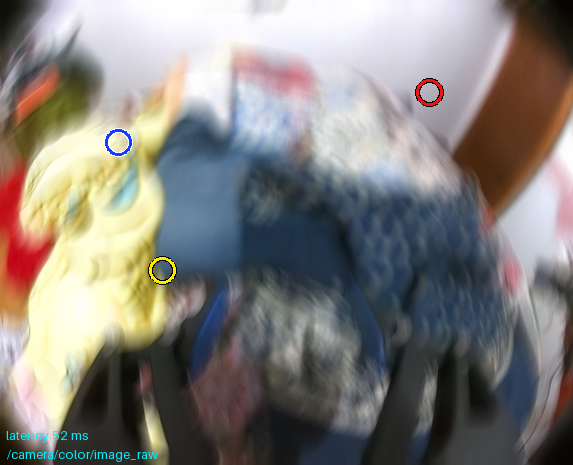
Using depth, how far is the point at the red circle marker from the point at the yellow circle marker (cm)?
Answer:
About 197.1 cm.
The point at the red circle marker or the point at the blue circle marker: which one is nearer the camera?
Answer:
The point at the blue circle marker.
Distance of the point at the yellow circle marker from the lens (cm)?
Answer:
About 21.7 cm.
